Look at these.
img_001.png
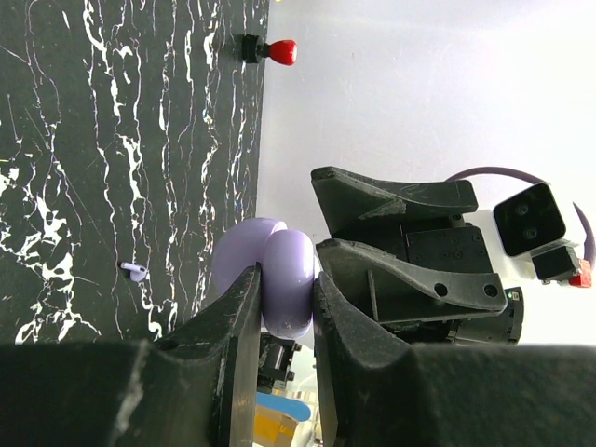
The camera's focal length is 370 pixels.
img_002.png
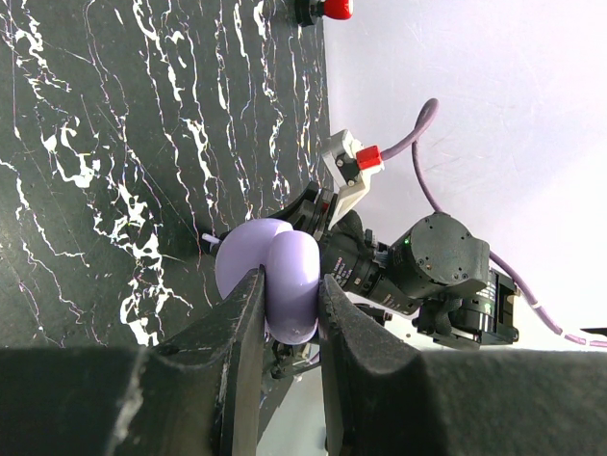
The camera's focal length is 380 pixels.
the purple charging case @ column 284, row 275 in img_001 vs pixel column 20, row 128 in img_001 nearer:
purple charging case @ column 284, row 275 in img_001
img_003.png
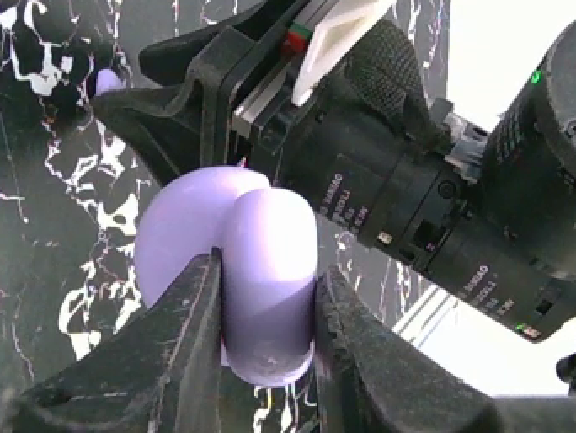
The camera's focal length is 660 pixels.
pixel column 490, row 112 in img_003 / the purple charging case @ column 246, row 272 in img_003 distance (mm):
662
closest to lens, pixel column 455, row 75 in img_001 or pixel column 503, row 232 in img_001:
pixel column 503, row 232 in img_001
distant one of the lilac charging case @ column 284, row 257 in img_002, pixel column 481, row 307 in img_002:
pixel column 481, row 307 in img_002
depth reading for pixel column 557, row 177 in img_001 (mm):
641
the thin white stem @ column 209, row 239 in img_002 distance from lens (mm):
379
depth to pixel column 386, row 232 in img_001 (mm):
255
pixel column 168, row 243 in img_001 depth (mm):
426
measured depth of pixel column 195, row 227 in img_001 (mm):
489
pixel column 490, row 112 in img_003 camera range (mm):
738
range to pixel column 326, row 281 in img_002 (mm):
128
